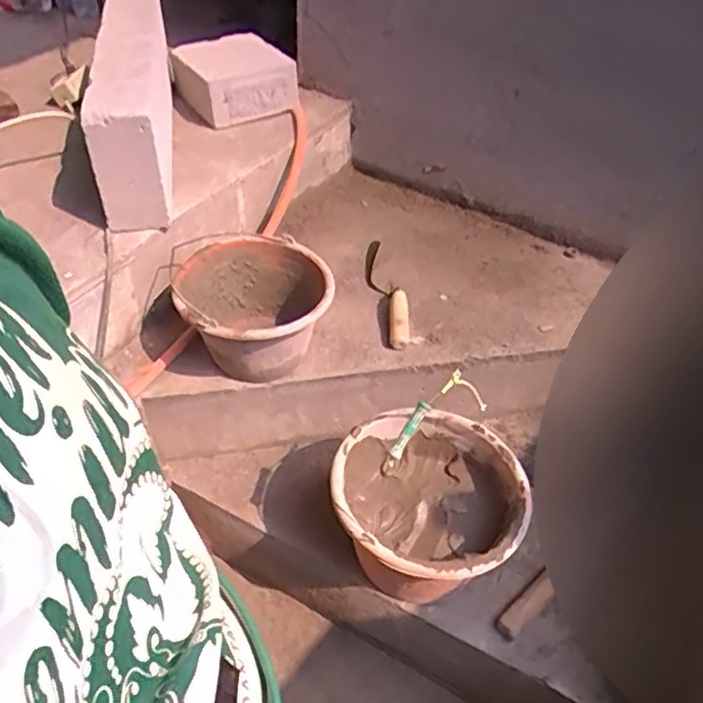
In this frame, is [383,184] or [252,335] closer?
[252,335]

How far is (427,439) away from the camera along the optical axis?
1068 millimetres

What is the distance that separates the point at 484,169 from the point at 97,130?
0.73 m

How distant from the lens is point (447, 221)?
4.577 feet

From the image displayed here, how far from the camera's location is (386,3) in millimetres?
1174

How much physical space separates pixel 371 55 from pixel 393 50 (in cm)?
5.3

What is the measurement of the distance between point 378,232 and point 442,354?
370mm

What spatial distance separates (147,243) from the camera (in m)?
1.06

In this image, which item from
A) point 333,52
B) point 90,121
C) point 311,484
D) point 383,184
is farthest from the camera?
point 383,184

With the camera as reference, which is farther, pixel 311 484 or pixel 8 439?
pixel 311 484

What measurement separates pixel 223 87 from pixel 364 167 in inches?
14.98

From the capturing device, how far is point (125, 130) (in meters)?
0.95

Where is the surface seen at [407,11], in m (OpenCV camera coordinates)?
(0.102, -0.616, 1.163)

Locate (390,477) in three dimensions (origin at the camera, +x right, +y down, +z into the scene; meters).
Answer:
(0.062, 0.203, 1.035)

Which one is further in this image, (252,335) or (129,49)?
(129,49)

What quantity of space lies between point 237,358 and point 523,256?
0.63 meters

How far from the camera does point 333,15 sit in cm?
126.0

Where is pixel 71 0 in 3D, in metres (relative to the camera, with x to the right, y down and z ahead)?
(-0.719, -0.900, 1.645)

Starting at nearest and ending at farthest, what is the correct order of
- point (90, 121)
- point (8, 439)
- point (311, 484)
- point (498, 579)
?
point (8, 439)
point (90, 121)
point (498, 579)
point (311, 484)

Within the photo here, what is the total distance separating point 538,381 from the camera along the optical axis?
3.860 feet

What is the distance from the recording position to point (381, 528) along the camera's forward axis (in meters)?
0.99

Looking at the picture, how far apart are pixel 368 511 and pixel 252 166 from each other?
26.15 inches

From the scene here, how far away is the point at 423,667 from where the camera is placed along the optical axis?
1067 mm
